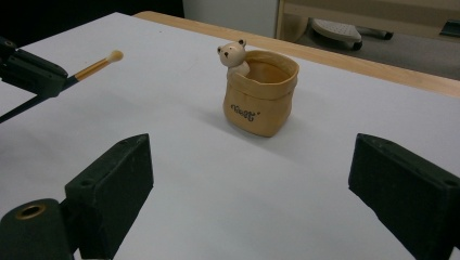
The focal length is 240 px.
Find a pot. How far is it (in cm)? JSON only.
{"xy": [260, 94], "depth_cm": 24.1}
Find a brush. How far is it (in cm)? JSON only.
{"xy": [98, 65], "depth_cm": 21.4}
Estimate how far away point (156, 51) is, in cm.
46.1
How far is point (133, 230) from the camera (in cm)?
21.0
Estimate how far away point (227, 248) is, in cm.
19.6
